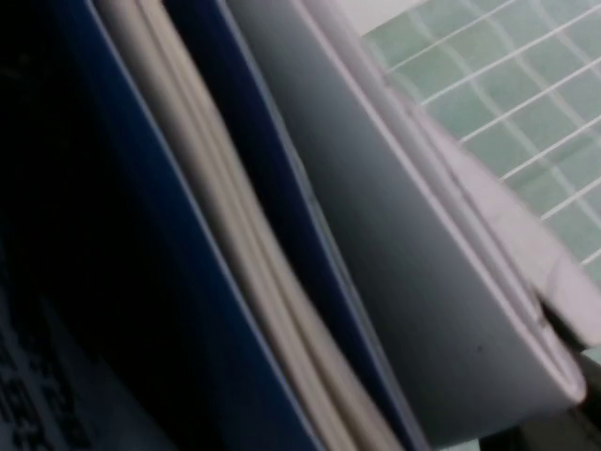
Euclidean distance point (512, 153) to point (428, 18) (millimeters)	151
point (414, 29) ↔ point (526, 117) distance (millimeters)	126
point (526, 117) depth from viewpoint (millimeters)	478
